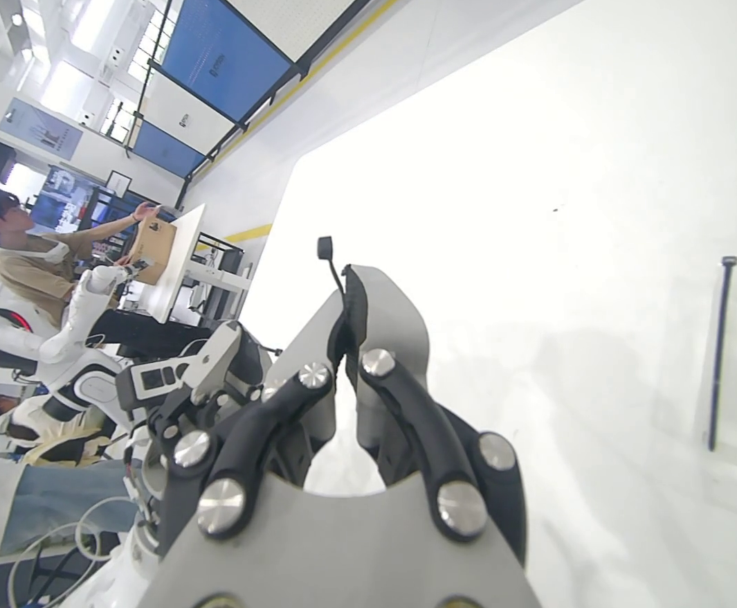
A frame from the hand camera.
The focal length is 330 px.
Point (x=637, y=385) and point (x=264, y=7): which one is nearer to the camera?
Point (x=637, y=385)
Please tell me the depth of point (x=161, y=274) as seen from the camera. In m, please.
1.61 m
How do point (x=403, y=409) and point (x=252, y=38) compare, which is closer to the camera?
Point (x=403, y=409)
